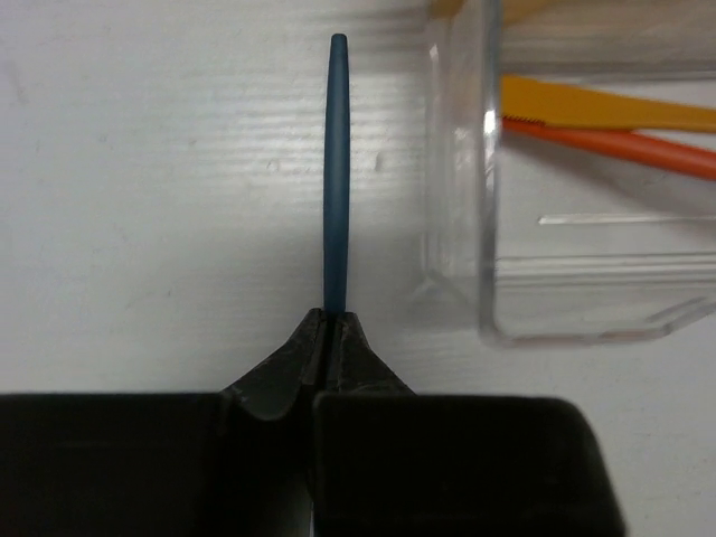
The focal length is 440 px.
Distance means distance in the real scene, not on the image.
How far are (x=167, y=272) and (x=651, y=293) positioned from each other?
0.17 meters

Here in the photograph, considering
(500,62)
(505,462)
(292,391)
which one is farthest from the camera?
(500,62)

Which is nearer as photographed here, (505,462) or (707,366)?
(505,462)

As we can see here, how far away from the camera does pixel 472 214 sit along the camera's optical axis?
0.15 metres

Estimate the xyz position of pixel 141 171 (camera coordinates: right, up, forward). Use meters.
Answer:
(-0.068, 0.033, 0.143)

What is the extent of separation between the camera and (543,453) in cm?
3.1

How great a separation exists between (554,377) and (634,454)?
0.04m

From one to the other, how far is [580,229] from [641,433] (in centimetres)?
8.0

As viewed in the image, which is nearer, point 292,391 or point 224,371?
point 292,391

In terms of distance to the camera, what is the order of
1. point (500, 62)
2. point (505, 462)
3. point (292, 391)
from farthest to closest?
point (500, 62) → point (292, 391) → point (505, 462)

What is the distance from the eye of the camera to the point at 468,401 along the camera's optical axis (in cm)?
3.4

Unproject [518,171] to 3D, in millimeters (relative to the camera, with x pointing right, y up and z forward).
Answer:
(56, 34, 146)

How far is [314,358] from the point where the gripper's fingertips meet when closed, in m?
0.05

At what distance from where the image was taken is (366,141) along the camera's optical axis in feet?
0.47

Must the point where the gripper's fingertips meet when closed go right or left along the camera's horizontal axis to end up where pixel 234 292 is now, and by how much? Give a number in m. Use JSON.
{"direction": "left", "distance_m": 0.034}

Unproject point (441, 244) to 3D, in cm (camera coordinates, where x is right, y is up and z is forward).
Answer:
(3.1, 1.0, 14.8)

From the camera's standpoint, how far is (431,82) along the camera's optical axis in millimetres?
141

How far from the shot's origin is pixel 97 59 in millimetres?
138

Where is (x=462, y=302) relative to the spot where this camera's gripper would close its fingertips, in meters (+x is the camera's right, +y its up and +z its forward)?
(0.044, 0.006, 0.002)

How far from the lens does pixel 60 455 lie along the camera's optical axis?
3.2 centimetres

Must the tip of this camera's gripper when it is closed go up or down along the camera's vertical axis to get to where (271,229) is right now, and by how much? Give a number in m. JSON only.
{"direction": "up", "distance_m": 0.031}

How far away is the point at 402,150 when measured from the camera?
14.4cm

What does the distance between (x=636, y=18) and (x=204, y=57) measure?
135 millimetres

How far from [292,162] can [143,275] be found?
63mm

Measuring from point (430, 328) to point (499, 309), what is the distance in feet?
0.08

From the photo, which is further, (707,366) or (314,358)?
(707,366)

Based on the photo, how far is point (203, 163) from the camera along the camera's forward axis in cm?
14.3
